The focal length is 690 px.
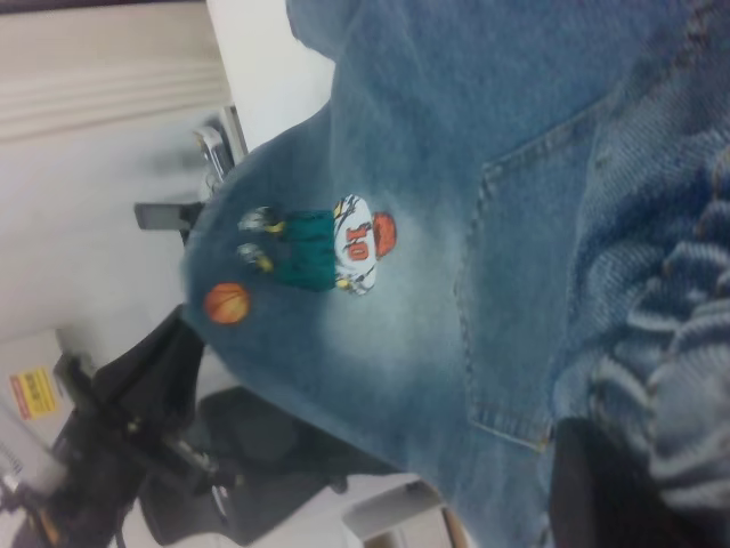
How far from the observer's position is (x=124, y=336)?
128.77 inches

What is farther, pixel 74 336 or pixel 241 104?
pixel 74 336

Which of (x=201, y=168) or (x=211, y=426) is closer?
(x=211, y=426)

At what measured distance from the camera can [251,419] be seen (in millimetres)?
1990

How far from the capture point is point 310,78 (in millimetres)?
568

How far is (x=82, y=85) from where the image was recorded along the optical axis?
931 millimetres

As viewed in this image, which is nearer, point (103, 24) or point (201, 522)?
point (103, 24)

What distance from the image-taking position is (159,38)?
95.8 centimetres

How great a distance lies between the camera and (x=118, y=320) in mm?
3254

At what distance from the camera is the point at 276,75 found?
670 millimetres

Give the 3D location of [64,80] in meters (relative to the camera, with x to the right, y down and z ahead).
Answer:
(-0.385, -0.261, 0.916)

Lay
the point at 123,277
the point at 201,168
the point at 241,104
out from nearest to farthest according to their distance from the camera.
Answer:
the point at 241,104 < the point at 201,168 < the point at 123,277

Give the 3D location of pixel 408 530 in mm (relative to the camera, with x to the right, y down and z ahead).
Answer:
(232, 1157, 3226)

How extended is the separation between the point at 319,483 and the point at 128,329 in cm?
155.7

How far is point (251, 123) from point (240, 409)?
1296 mm

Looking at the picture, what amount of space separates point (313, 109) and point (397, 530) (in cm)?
293.6

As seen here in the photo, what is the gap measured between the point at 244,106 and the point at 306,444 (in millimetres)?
1367

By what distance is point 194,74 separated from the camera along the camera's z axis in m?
0.995

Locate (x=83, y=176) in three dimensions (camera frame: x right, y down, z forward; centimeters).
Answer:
(-93.2, -35.3, 237.3)

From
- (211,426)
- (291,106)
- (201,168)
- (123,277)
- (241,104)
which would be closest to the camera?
(291,106)

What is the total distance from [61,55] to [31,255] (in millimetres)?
2439

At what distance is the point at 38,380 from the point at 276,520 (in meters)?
1.600

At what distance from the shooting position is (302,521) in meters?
3.363
